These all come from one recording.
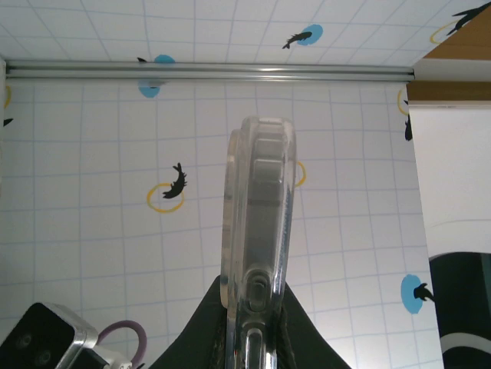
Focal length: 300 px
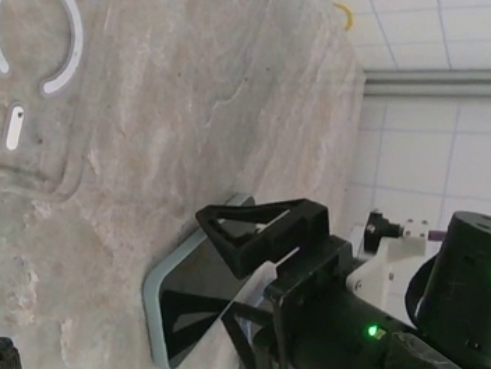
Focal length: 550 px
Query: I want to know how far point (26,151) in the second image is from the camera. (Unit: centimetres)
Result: The scene depth at point (26,151) in the second image is 24 centimetres.
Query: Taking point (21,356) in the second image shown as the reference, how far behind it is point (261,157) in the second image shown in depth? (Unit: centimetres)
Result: Compared with point (21,356) in the second image shown, point (261,157) in the second image shown is farther from the lens by 23 centimetres.
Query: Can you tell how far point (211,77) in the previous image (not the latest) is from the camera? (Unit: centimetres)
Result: By my estimate, point (211,77) in the previous image (not the latest) is 70 centimetres from the camera.
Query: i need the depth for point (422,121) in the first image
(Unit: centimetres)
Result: Point (422,121) in the first image is at a depth of 126 centimetres.
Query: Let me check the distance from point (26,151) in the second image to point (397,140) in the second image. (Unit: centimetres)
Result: From point (26,151) in the second image to point (397,140) in the second image it is 66 centimetres.
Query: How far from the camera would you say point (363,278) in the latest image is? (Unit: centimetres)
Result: From the lens, point (363,278) in the latest image is about 36 centimetres away.
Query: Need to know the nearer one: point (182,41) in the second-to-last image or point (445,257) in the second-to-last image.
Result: Of point (182,41) in the second-to-last image and point (445,257) in the second-to-last image, the one in front from the camera's view is point (182,41) in the second-to-last image.
